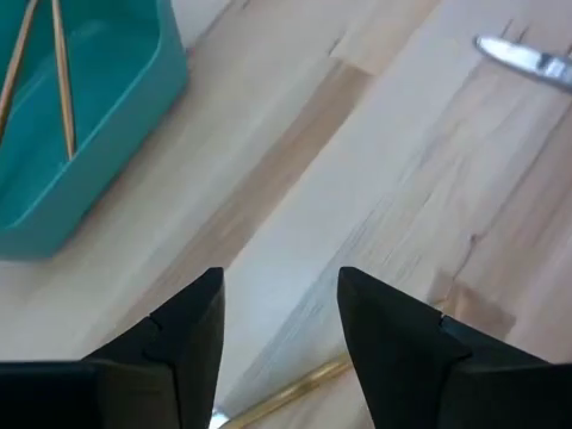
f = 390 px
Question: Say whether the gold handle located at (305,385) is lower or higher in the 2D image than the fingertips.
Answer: lower

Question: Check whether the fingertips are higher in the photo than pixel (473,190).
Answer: no

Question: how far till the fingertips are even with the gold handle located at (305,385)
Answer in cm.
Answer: 5.6 cm

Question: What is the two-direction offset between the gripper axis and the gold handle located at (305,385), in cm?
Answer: right 1.9 cm, down 8.9 cm

